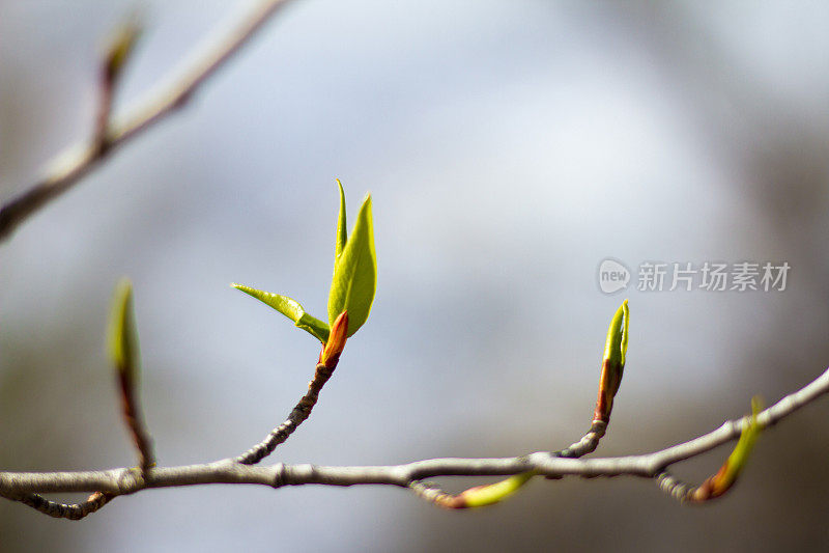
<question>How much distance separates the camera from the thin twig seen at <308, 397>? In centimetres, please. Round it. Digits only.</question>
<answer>23</answer>
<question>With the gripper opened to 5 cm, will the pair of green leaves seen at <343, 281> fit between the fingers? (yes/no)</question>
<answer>Yes</answer>
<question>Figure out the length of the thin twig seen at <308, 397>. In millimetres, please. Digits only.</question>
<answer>37</answer>
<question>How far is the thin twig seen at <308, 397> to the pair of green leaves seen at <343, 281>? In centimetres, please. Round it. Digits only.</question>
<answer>3</answer>
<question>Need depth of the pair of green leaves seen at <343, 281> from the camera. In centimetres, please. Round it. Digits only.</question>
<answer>22</answer>
